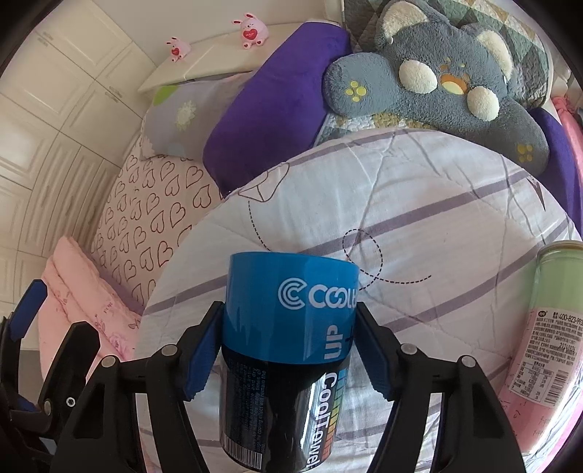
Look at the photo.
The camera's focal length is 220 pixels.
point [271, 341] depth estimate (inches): 3
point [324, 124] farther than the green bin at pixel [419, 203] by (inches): not in view
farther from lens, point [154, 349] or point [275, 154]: point [275, 154]
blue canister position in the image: [287, 327]
